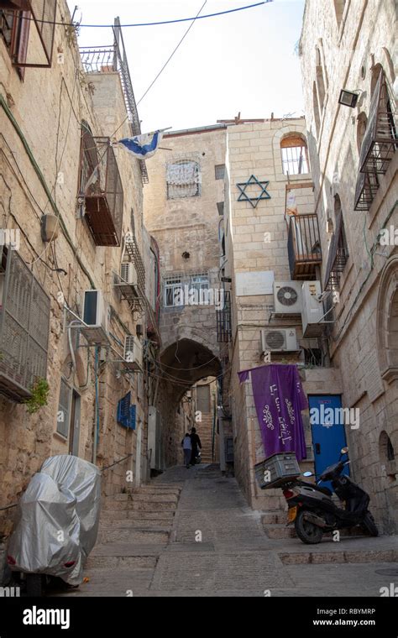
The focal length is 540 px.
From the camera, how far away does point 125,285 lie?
12195 millimetres

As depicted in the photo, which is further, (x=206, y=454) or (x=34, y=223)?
(x=206, y=454)

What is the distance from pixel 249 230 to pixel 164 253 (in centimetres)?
981

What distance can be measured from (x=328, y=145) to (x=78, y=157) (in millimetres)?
4744

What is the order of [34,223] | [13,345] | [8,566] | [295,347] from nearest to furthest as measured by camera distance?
1. [8,566]
2. [13,345]
3. [34,223]
4. [295,347]

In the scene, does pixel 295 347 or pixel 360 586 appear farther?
pixel 295 347

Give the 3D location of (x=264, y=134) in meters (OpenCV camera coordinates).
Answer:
(1.69, -4.72, 13.74)

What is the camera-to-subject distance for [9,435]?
566 centimetres

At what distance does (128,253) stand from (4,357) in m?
8.71

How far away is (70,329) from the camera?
837 cm

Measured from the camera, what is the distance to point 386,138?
6.28m

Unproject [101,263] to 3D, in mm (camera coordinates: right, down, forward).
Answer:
(-2014, -1150, 11055)

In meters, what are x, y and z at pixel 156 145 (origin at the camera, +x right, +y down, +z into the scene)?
(-0.76, -3.13, 9.68)

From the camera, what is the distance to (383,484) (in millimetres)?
7676

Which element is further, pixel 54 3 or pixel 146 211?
pixel 146 211

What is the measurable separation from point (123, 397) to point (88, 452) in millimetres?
2810

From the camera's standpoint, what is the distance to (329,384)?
1074 cm

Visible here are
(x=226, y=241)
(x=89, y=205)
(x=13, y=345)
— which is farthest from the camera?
(x=226, y=241)

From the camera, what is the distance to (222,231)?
61.5ft

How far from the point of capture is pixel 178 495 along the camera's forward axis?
38.1ft

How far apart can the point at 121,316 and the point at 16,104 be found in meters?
6.79

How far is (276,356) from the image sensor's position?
11.8 m

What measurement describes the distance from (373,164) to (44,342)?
15.2 feet
